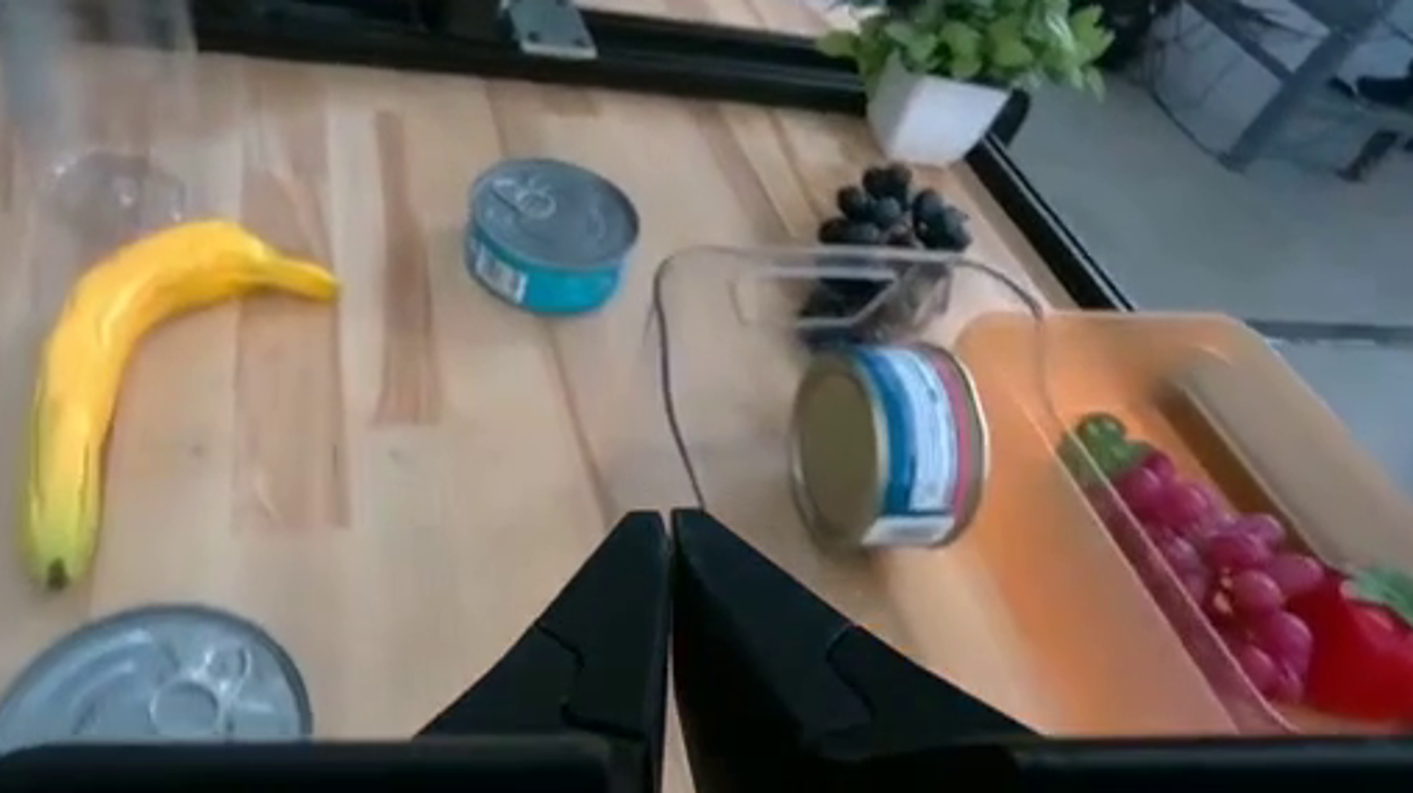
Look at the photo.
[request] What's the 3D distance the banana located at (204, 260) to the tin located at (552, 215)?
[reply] roughly 6.3 inches
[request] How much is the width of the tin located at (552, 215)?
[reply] roughly 3.1 inches
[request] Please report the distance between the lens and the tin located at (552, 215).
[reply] roughly 17.6 inches
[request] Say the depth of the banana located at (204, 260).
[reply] roughly 14.9 inches
